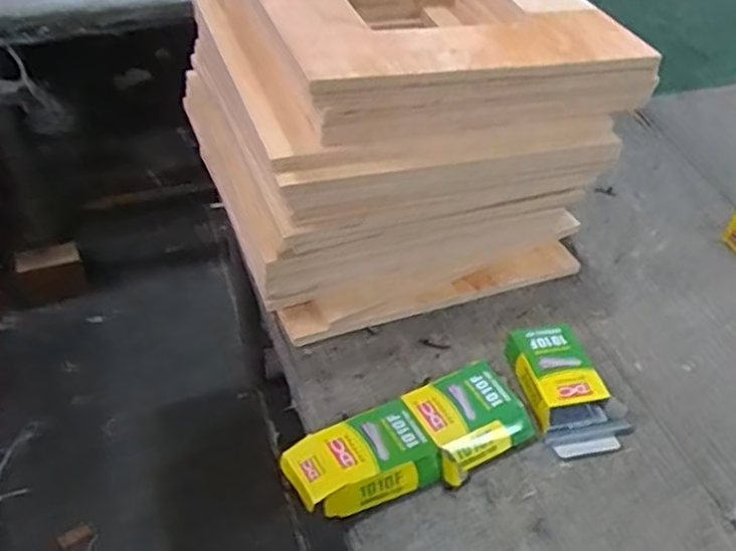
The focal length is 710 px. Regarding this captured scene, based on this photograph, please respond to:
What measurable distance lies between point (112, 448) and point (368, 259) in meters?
0.766

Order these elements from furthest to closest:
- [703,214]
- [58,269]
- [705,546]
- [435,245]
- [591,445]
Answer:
[58,269], [703,214], [435,245], [591,445], [705,546]

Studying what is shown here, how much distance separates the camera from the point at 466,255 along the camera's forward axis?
892 mm

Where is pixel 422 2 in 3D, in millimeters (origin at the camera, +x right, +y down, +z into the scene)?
(77, -381, 985)

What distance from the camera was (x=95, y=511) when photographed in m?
1.220

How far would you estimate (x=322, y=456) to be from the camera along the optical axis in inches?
26.81

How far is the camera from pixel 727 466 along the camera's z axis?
74.1 centimetres

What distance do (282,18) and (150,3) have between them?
672mm

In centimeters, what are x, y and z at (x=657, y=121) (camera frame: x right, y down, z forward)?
(52.3, -27.9, 127.7)

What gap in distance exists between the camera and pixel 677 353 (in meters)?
0.858

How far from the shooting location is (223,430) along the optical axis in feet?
4.446

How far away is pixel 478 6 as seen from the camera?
3.320 ft

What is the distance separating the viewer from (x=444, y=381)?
76.7cm

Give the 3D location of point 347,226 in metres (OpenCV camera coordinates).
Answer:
(-0.022, -0.052, 0.758)

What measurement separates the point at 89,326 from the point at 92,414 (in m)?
0.255

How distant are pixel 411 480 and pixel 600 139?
17.01 inches

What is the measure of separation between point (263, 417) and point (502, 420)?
2.411 feet

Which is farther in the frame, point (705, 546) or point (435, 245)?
point (435, 245)

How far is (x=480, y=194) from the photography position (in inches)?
31.66

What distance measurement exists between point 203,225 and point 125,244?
215 millimetres

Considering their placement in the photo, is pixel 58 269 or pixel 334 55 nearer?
pixel 334 55

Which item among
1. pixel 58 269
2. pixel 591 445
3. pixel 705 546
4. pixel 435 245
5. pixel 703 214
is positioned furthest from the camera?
pixel 58 269
